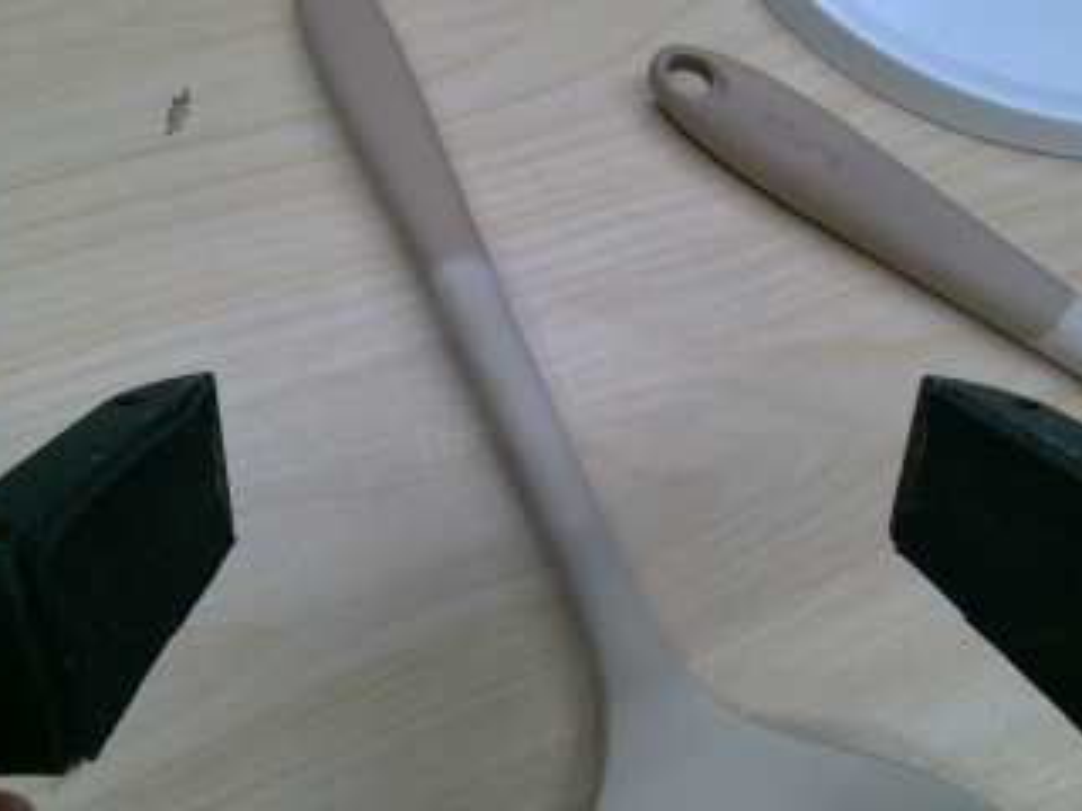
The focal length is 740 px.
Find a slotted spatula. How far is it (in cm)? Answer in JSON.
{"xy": [698, 758], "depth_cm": 14.0}
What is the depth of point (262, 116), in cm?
20.2
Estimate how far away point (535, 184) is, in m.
0.195
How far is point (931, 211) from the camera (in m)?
0.177
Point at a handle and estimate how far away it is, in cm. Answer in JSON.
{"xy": [765, 130], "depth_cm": 18.4}
